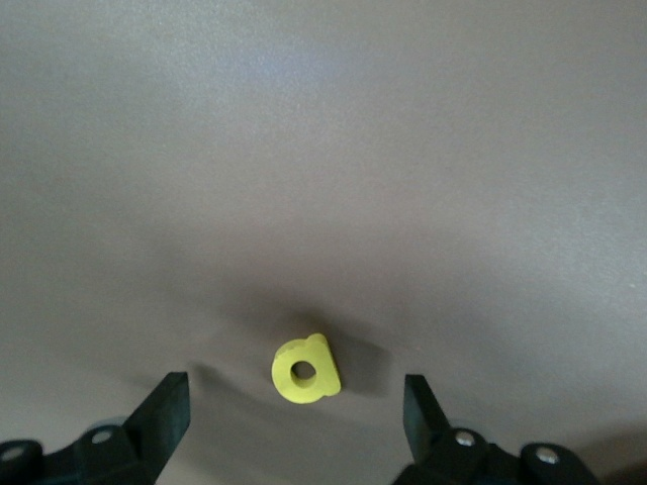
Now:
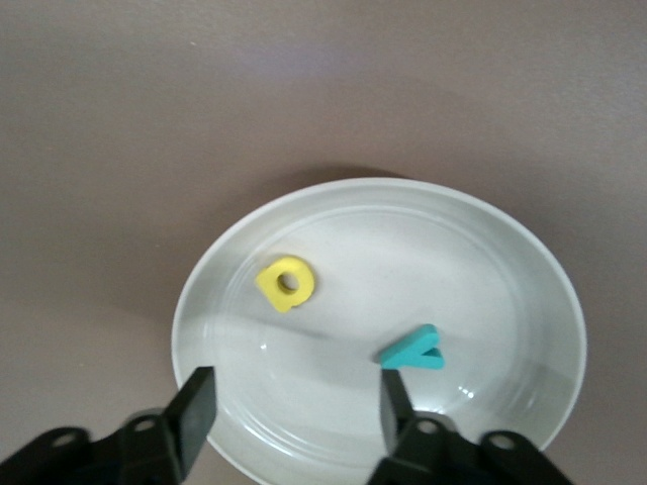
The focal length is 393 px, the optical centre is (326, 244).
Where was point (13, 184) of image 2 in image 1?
[349, 374]
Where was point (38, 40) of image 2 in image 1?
[465, 243]
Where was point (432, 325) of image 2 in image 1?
out of view
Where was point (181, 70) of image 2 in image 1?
[605, 305]
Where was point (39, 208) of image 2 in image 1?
[366, 406]
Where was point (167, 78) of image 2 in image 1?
[586, 309]
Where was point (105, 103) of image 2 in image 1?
[506, 317]
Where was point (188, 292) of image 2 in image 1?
out of view
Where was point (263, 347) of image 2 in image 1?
out of view
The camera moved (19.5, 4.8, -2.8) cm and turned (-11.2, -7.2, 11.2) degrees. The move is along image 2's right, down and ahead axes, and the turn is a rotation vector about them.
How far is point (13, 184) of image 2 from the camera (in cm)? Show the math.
Same point in image 1: (349, 374)
Lens distortion: small
Without the rotation = (349, 374) rotated by (11.2, 7.2, -11.2) degrees = (414, 284)
Shift in x = 414 − 13 = 401 px
Pixels from centre = 414 − 326 = 88 px
Depth = (focal length × move right − pixels from centre × move ahead) ÷ shift = (393 × 19.5 − 88 × (-2.8)) ÷ 401 = (7663.5 − (-246.4)) ÷ 401 = 7909.9 ÷ 401 = 19.7 cm
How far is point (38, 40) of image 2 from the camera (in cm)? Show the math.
Same point in image 1: (465, 243)
Lens distortion: small
Without the rotation = (465, 243) rotated by (11.2, 7.2, -11.2) degrees = (517, 129)
Shift in x = 517 − 38 = 479 px
Pixels from centre = 517 − 326 = 191 px
Depth = (focal length × move right − pixels from centre × move ahead) ÷ shift = (393 × 19.5 − 191 × (-2.8)) ÷ 479 = (7663.5 − (-534.8)) ÷ 479 = 8198.3 ÷ 479 = 17.1 cm
